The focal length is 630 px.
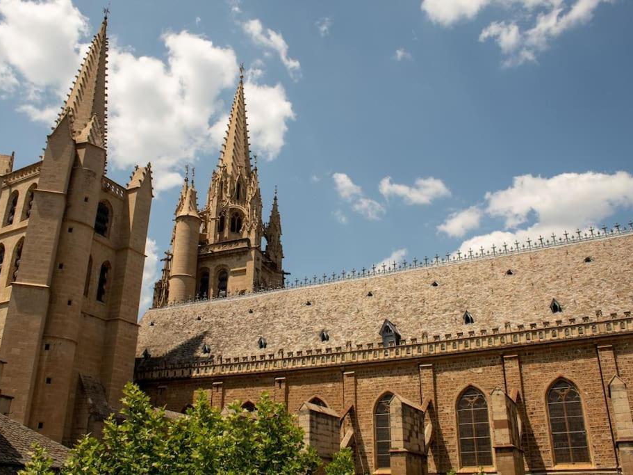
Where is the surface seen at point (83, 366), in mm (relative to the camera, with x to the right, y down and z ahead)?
(-11927, 6623, 32246)

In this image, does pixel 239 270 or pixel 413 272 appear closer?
pixel 413 272

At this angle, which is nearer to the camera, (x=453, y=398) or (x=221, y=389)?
(x=453, y=398)

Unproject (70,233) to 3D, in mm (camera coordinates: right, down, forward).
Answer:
(-12749, -216, 32601)

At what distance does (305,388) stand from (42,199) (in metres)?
16.4

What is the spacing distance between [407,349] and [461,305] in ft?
14.5

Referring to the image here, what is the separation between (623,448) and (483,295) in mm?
10832

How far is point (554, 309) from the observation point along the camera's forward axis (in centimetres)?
2931

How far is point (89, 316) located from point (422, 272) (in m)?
18.7

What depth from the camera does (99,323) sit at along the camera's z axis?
34.1 m

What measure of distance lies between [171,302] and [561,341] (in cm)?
3302

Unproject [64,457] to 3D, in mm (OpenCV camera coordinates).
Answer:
(-8246, 7198, 20615)

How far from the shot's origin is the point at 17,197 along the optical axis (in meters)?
34.6

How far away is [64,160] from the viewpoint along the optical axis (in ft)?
109

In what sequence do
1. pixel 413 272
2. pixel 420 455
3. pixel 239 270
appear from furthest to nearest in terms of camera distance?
pixel 239 270, pixel 413 272, pixel 420 455

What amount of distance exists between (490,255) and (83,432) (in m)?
23.3

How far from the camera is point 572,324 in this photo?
26.8m

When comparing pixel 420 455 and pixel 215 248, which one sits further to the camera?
pixel 215 248

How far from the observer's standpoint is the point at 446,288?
3456cm

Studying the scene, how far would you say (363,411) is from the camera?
2972 centimetres

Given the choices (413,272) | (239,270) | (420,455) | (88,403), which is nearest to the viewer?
(420,455)

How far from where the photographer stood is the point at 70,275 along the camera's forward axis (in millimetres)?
31858

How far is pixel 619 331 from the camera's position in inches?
1019
